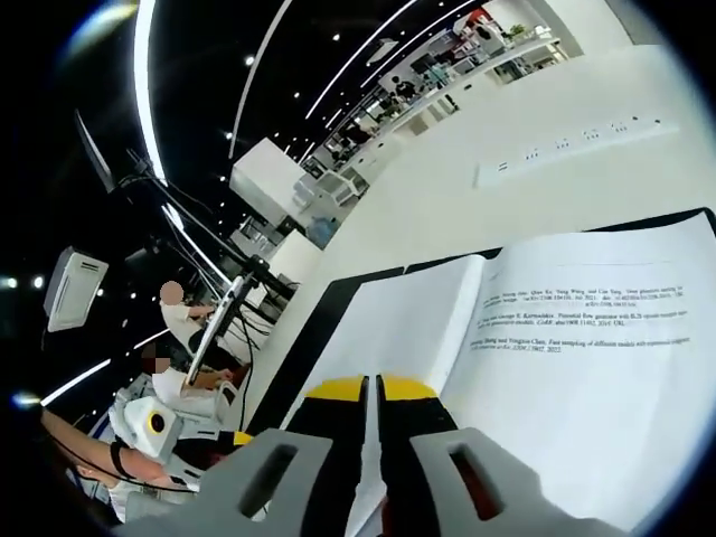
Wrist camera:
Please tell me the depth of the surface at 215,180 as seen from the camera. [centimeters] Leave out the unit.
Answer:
369
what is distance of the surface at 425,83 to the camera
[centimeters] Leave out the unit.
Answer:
380
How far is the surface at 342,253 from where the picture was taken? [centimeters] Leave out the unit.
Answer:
47
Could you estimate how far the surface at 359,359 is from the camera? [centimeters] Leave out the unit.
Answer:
21
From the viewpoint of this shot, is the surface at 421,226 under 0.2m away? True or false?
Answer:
False
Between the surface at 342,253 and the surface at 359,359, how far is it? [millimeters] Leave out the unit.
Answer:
296
